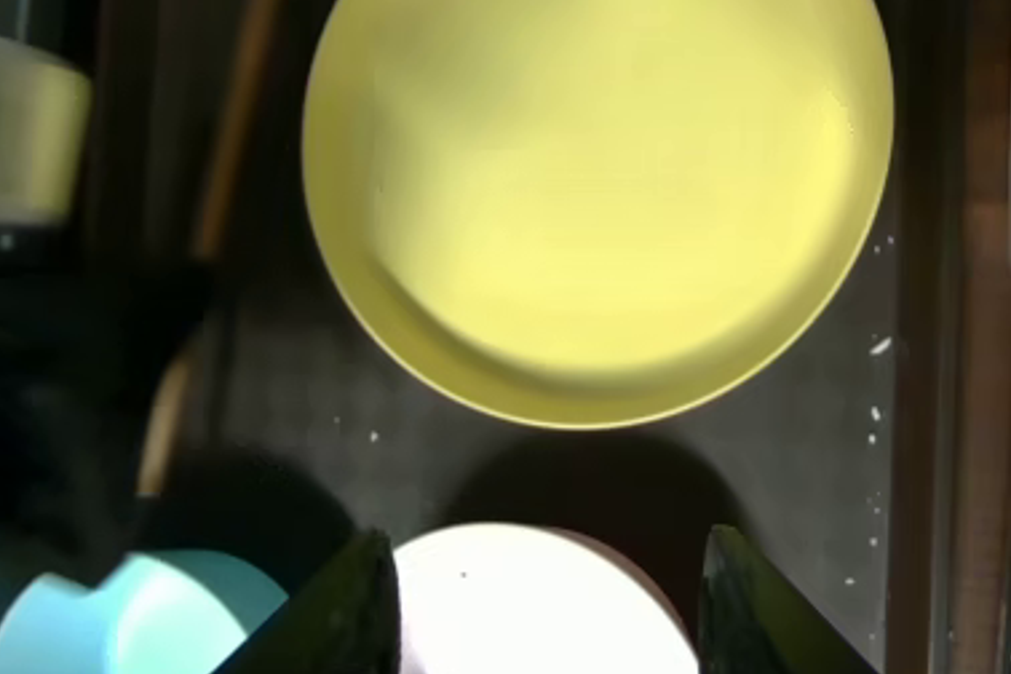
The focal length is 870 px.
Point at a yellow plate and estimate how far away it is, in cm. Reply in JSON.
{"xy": [595, 132], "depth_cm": 28.1}
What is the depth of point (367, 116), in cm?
30.3
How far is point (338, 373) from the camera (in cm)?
30.6
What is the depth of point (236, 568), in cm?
30.1
